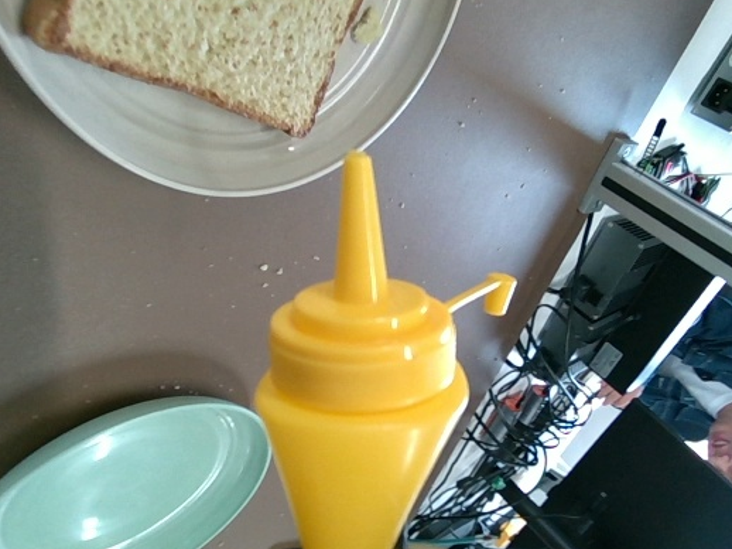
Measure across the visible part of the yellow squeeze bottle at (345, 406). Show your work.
Real span ≈ 3.7 cm
Opposite edges: (265, 375), (442, 444)
Apparent span = √((442 − 265)² + (444 − 375)²) = 190 px
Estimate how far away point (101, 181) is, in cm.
23.6
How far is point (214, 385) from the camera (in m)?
0.368
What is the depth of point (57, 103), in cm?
18.5
